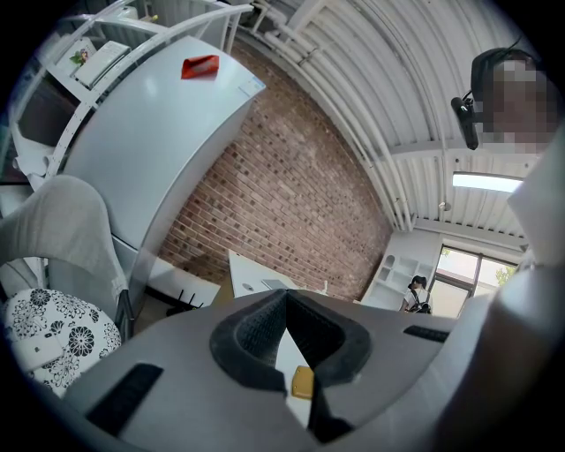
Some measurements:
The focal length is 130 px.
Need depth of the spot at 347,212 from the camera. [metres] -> About 1.745 m
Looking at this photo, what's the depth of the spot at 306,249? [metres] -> About 1.510 m
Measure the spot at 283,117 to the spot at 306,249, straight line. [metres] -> About 1.419 m
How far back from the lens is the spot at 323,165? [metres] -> About 1.423 m
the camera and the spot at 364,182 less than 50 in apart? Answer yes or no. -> No
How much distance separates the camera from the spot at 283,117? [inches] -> About 43.7 in
